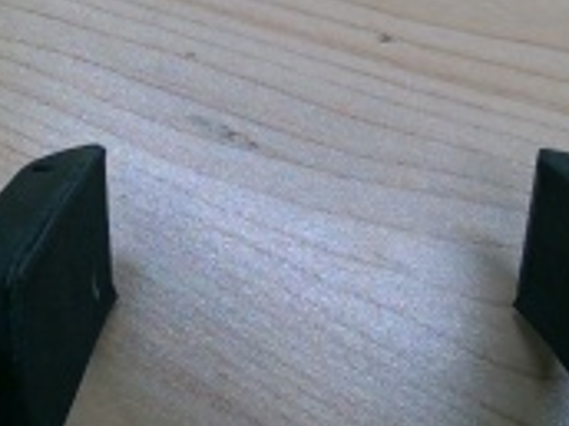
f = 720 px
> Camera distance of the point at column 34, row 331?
Its depth is about 68 millimetres.
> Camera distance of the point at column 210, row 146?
Its depth is about 121 millimetres.
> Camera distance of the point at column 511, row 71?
Its depth is about 130 millimetres.
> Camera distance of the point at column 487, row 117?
Its depth is about 125 millimetres.
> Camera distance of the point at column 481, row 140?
Its depth is about 123 millimetres.
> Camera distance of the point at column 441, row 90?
Its depth is about 128 millimetres.
